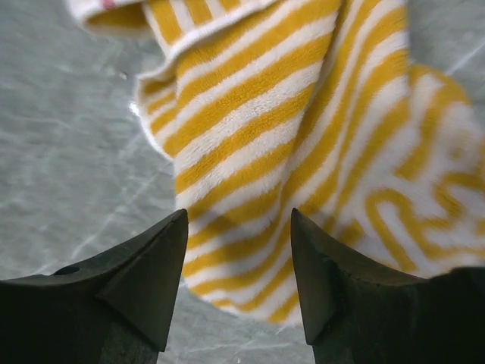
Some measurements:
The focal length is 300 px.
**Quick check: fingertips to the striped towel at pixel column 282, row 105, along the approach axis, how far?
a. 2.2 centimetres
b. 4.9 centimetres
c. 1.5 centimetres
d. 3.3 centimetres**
d

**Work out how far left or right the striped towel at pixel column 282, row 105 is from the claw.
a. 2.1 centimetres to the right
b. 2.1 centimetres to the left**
a

